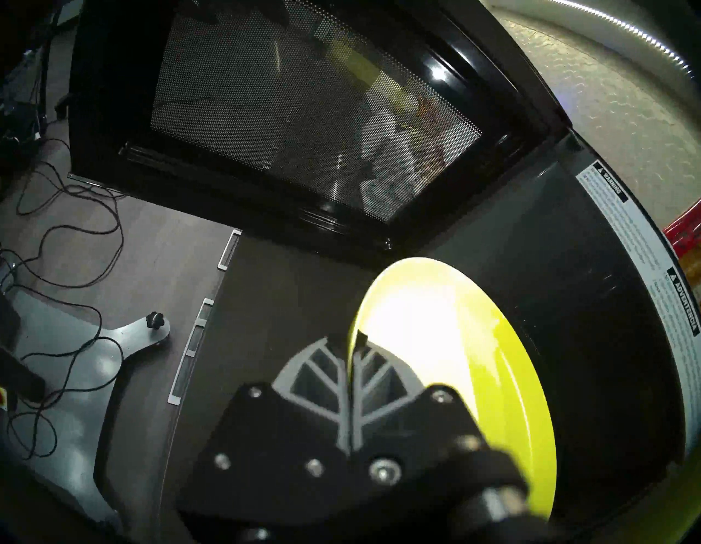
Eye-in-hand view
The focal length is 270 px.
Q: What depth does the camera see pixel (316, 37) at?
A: 6.6 inches
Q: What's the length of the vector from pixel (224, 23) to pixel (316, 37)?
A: 2.6 inches
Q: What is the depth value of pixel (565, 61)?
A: 25.5 inches
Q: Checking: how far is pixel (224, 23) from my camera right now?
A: 5.9 inches
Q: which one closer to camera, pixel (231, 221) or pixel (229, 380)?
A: pixel (229, 380)
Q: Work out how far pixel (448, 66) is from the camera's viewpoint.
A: 7.3 inches
